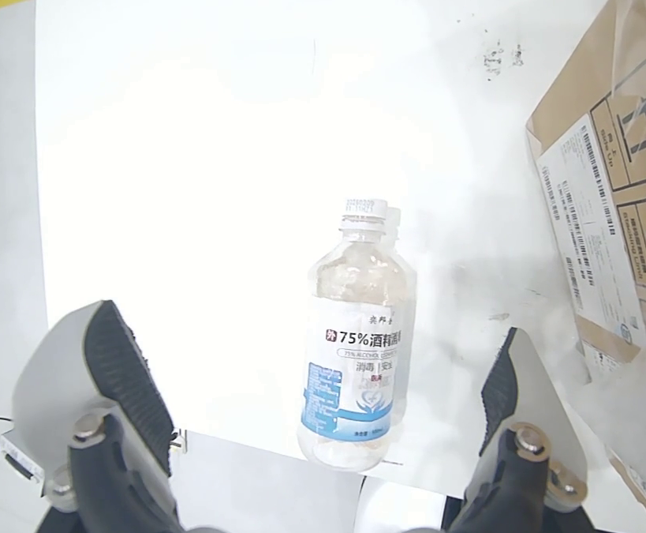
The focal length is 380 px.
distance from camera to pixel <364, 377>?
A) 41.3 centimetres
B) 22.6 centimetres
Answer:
B
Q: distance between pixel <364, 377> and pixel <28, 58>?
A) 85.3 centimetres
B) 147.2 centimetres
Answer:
B
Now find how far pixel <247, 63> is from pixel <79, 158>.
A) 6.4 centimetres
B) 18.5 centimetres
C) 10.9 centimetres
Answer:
B
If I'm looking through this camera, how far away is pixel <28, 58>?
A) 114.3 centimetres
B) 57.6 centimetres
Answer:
A
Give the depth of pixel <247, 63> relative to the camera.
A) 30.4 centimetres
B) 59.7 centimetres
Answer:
A
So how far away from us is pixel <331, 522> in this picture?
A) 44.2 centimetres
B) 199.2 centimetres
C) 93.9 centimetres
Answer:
C
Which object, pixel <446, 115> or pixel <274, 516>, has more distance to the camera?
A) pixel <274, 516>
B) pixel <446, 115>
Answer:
A
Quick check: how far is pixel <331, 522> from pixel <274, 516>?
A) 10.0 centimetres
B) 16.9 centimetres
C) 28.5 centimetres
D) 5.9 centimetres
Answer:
B
